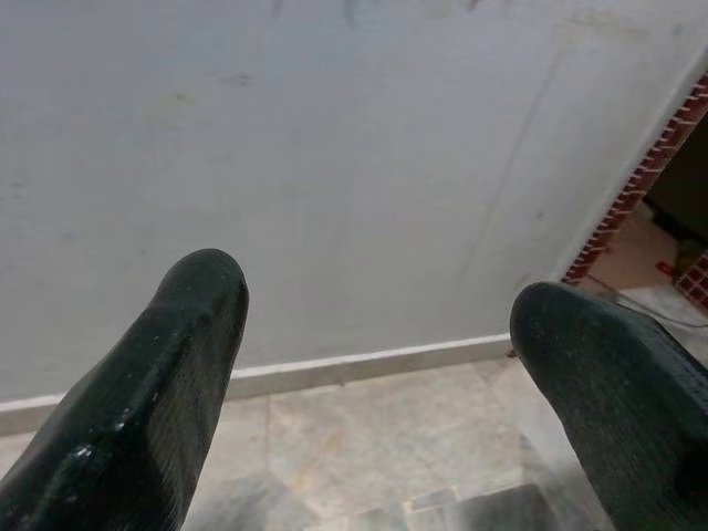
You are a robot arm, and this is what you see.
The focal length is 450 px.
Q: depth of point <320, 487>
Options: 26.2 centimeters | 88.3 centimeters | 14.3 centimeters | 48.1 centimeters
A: 88.3 centimeters
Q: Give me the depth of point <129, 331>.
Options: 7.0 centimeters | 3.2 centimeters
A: 7.0 centimeters
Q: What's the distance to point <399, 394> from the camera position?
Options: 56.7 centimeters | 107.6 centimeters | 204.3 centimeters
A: 107.6 centimeters
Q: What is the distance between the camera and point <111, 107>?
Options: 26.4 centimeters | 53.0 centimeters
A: 53.0 centimeters
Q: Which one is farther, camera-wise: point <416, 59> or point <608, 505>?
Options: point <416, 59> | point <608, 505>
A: point <416, 59>
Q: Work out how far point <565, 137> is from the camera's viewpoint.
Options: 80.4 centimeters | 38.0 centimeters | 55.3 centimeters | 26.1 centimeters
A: 80.4 centimeters
